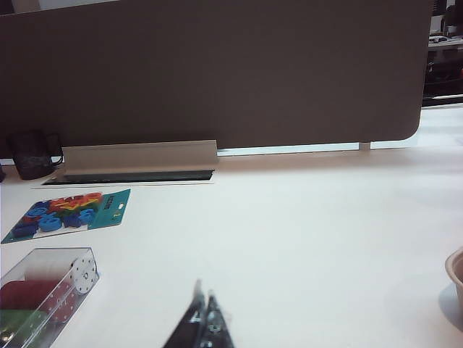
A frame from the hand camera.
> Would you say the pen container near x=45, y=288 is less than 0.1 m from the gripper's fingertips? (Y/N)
N
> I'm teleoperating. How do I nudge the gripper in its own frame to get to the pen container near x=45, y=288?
left 0.184 m; down 0.188 m; forward 0.155 m
